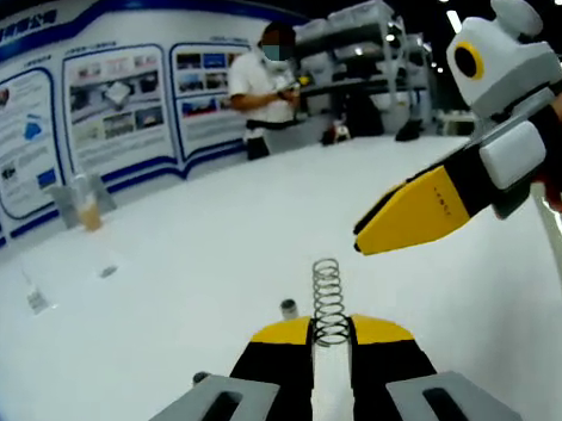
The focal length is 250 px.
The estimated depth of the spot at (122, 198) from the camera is 1.843 metres.
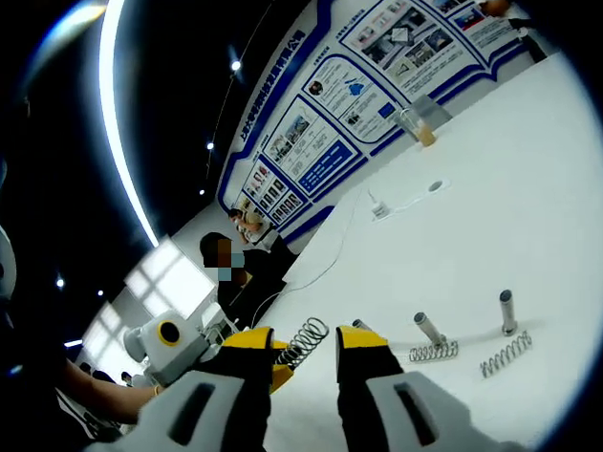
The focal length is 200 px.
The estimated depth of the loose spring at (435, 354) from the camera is 0.138 metres.
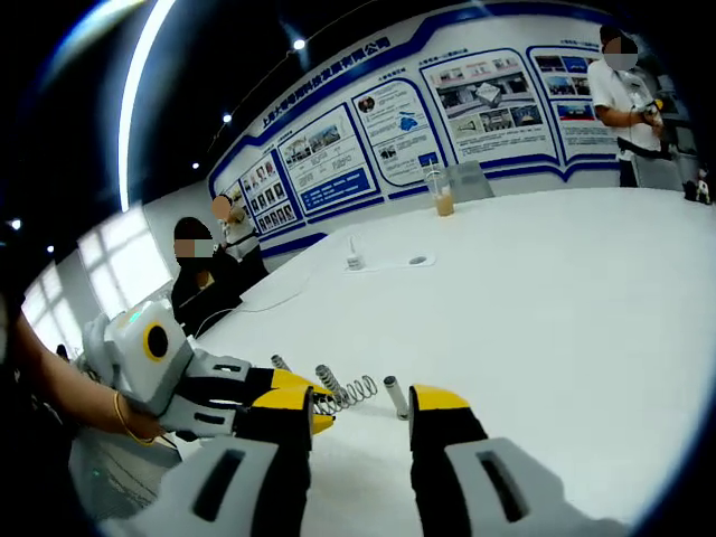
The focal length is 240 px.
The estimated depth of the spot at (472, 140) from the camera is 1.628 metres.
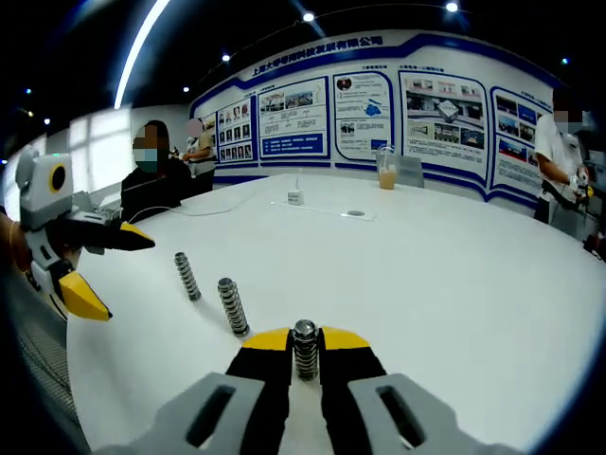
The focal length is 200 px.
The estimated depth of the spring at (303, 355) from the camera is 0.105 metres.
